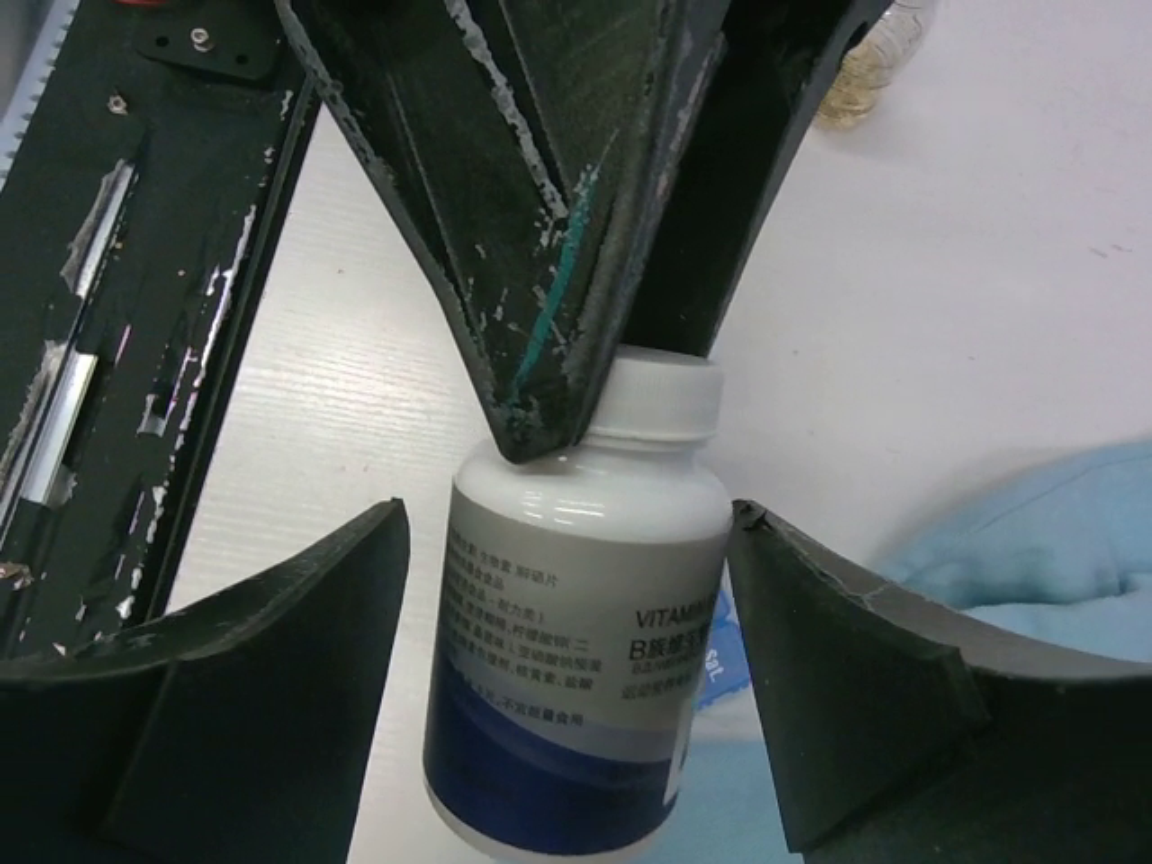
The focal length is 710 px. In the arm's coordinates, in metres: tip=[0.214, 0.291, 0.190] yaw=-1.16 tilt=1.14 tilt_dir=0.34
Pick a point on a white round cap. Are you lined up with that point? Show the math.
White round cap: at (661, 395)
Spot straight below the gripper: (567, 513)
Error right in the image ≈ 0.007 m
Error up in the image ≈ 0.012 m
Image right, in the arm's axes = (cos(yaw), sin(yaw)) = (cos(-1.16), sin(-1.16)) = (0.399, -0.917)
Image up, in the arm's axes = (-sin(yaw), cos(yaw)) = (0.917, 0.399)
Move = error right × image right + error up × image up = 0.007 × (0.399, -0.917) + 0.012 × (0.917, 0.399) = (0.014, -0.002) m
Goal = tip + move = (0.214, 0.291) + (0.014, -0.002) = (0.228, 0.289) m
Distance to move = √(0.014² + (-0.002)²) = 0.014 m
Lined up (within 0.02 m)? 0.014 < 0.02, so yes
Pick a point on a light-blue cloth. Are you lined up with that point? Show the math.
Light-blue cloth: at (1046, 558)
Spot straight below the gripper: (567, 513)
Error right in the image ≈ 0.234 m
Error up in the image ≈ 0.001 m
Image right, in the arm's axes = (cos(yaw), sin(yaw)) = (cos(-1.16), sin(-1.16)) = (0.399, -0.917)
Image up, in the arm's axes = (-sin(yaw), cos(yaw)) = (0.917, 0.399)
Move = error right × image right + error up × image up = 0.234 × (0.399, -0.917) + 0.001 × (0.917, 0.399) = (0.094, -0.214) m
Goal = tip + move = (0.214, 0.291) + (0.094, -0.214) = (0.308, 0.077) m
Distance to move = √(0.094² + (-0.214)²) = 0.234 m
Lined up (within 0.02 m)? 0.234 ≥ 0.02, so no
